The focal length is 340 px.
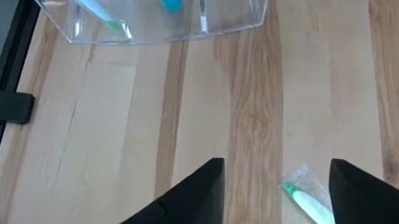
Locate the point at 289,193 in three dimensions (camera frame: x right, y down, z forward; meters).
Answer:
(0.073, 0.066, 0.269)

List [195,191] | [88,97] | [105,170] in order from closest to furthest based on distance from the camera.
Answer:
[195,191], [105,170], [88,97]

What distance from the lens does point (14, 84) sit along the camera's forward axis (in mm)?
316

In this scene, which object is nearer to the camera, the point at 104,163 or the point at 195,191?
the point at 195,191

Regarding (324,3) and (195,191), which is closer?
(195,191)

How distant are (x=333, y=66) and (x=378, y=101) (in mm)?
52

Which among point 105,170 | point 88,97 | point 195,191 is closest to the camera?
point 195,191

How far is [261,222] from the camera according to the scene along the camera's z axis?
0.263 m

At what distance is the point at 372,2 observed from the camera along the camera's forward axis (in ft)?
1.073

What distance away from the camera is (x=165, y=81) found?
31.0 cm

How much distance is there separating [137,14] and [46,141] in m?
0.140

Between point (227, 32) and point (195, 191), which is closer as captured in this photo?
point (195, 191)

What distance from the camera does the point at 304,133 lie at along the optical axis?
28.6 centimetres

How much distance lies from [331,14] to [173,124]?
189mm

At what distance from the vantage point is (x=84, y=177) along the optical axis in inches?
11.21

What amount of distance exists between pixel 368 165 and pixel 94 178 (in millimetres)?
226

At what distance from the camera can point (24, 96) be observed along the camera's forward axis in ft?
1.002

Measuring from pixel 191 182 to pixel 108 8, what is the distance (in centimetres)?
23.7

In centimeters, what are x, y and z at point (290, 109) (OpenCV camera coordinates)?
(8.1, -0.2, 29.4)

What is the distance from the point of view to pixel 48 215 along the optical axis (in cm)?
27.6

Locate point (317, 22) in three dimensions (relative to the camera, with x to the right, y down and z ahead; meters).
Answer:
(0.116, -0.088, 0.323)

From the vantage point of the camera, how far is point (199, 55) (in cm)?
31.7

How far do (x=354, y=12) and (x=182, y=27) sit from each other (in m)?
0.171
